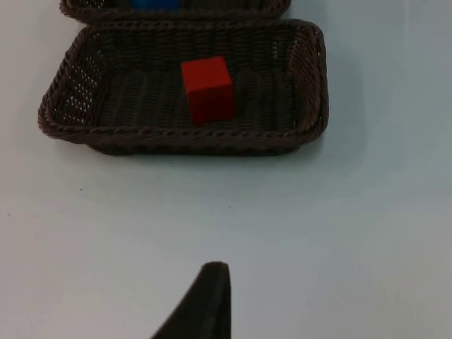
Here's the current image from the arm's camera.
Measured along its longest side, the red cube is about 0.068 metres.
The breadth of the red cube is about 0.048 metres.
